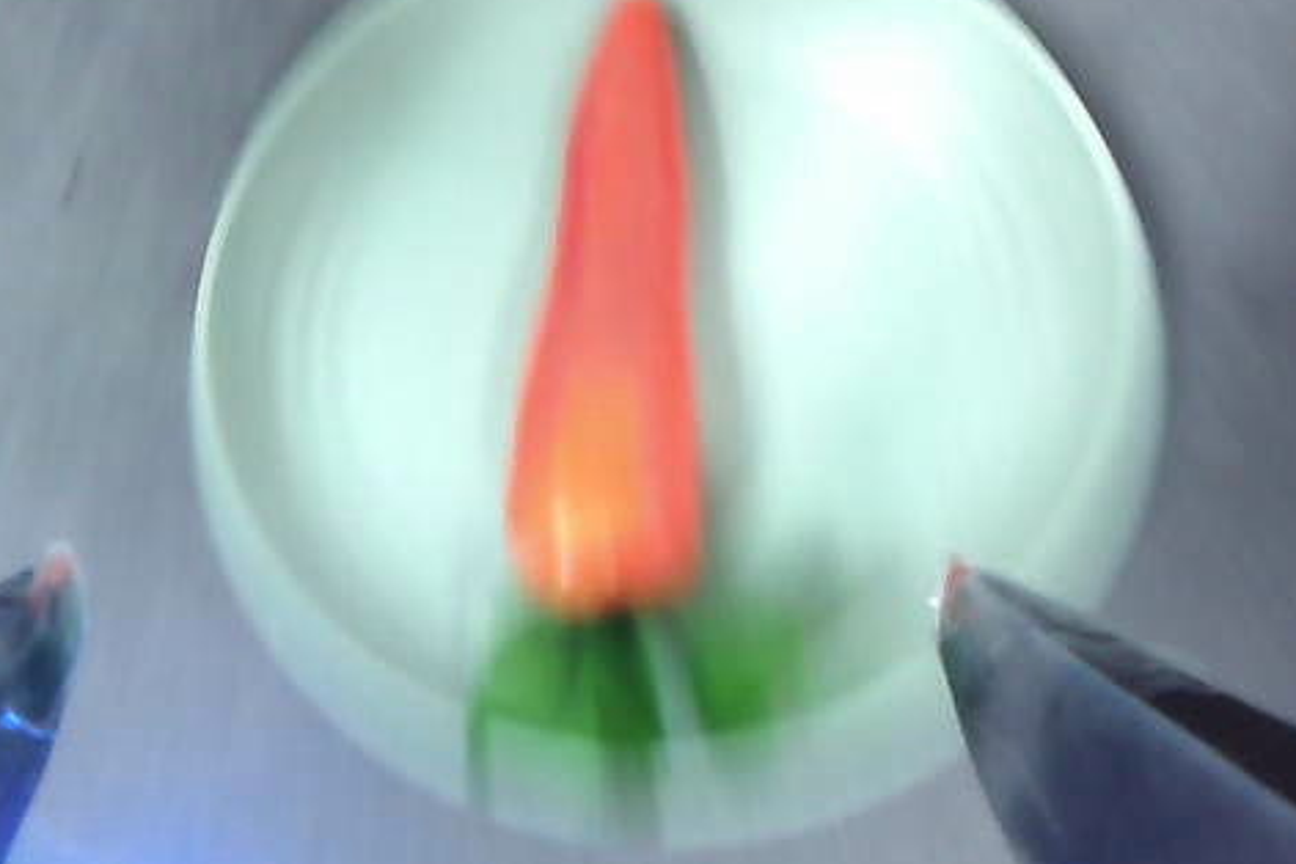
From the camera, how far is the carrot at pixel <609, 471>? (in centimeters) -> ~23.8 centimeters
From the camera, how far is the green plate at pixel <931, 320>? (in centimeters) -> ~26.6 centimeters
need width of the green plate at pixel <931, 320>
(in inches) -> ~8.3 inches
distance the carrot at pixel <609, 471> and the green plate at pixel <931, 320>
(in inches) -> ~3.2 inches
